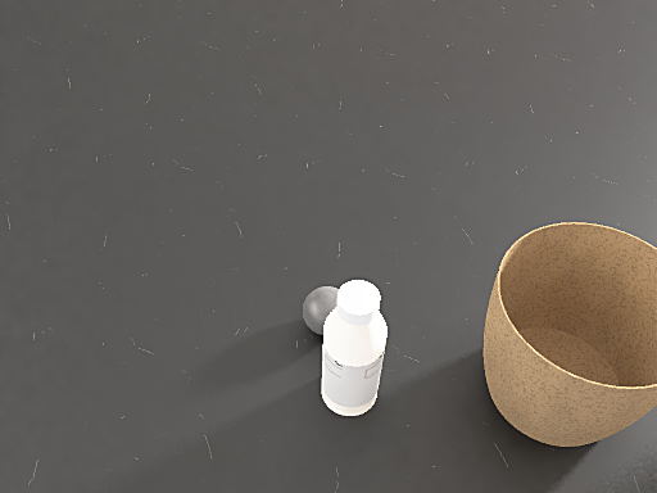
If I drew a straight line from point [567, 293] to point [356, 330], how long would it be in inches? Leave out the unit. 8.6
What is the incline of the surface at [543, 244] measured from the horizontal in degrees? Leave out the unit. 89
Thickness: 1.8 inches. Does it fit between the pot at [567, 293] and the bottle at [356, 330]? Yes
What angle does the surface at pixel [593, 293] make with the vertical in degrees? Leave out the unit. 9
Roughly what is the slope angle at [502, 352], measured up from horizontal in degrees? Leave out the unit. 87
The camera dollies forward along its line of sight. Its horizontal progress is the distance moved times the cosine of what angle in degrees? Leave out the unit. 49
